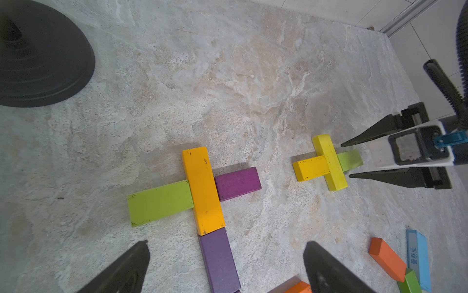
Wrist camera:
<question>For the amber block at [202, 190], is its width over 0.6 inches? Answer yes or no.</question>
<answer>Yes</answer>
<question>How far into the scene is the purple side block at [238, 183], counting from the camera, in inches?</question>
<answer>I'd estimate 7.8 inches.</answer>
<question>Need depth of the amber block at [202, 190] from the camera. Answer in inches.</question>
<answer>Approximately 7.2 inches.</answer>
